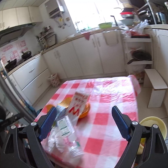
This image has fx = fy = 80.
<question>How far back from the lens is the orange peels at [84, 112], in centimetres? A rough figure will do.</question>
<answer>30</answer>
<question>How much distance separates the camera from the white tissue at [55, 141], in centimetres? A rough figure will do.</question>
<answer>22</answer>
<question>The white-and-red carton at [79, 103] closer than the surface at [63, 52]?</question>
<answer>yep</answer>
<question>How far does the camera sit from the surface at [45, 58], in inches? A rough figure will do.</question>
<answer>58</answer>
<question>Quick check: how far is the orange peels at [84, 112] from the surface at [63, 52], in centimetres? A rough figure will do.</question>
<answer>125</answer>
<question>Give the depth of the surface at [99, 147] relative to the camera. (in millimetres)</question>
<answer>189</answer>
